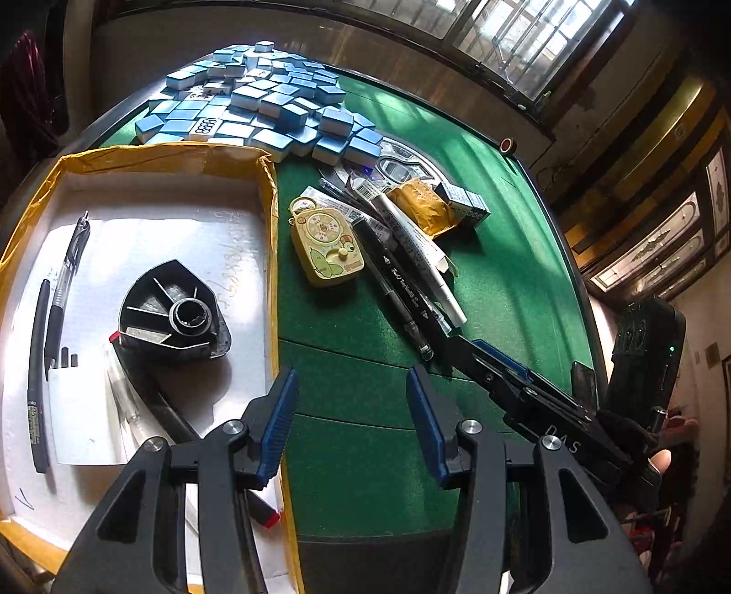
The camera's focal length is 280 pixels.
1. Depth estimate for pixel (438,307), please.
about 25.9 cm
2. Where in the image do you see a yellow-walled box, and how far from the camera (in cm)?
(160,157), 18.0 cm
